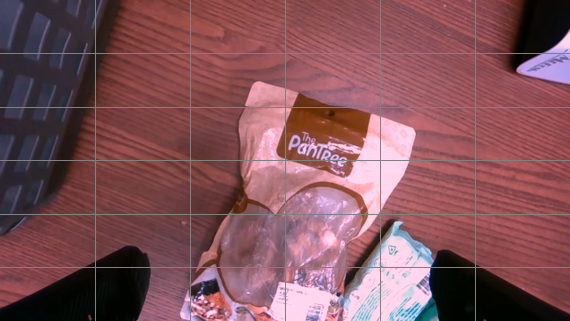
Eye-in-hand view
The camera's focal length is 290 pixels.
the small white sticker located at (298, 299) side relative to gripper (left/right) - Right
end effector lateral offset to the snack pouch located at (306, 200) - Right 1.8 cm
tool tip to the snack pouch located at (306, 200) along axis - 13.7 cm
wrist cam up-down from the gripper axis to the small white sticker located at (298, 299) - Down 14.4 cm
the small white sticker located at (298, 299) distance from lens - 24.8 cm
